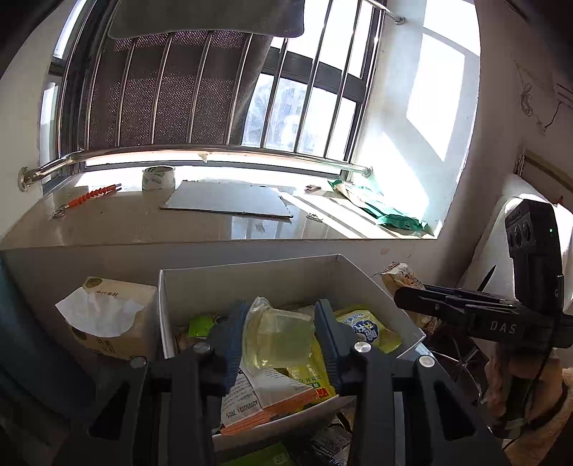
Estimate the camera's range to point <339, 172>. I need it in millimetres. Answer: 1020 mm
Can you tell how far the yellow-green packet located at <369, 328> is from the camera? I need it in millimetres. Answer: 269 mm
Measure the straight-line distance from the yellow-green packet located at <369, 328> to the white box located at <250, 275>. I need it in millimetres. Answer: 182 mm
